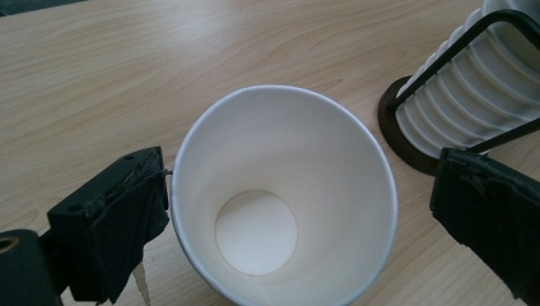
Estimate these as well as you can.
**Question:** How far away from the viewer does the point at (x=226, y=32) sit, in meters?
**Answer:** The camera sees the point at (x=226, y=32) at a depth of 0.280m.

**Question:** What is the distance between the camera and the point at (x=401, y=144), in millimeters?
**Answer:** The point at (x=401, y=144) has a depth from the camera of 241mm.

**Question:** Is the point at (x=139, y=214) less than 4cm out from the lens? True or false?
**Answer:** False

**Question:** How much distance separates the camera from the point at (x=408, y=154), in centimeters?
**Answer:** The point at (x=408, y=154) appears at a camera distance of 23.9cm.

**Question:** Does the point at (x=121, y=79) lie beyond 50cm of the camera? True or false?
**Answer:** False

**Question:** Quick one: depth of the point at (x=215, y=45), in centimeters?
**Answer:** In this image, the depth of the point at (x=215, y=45) is roughly 27.1cm.

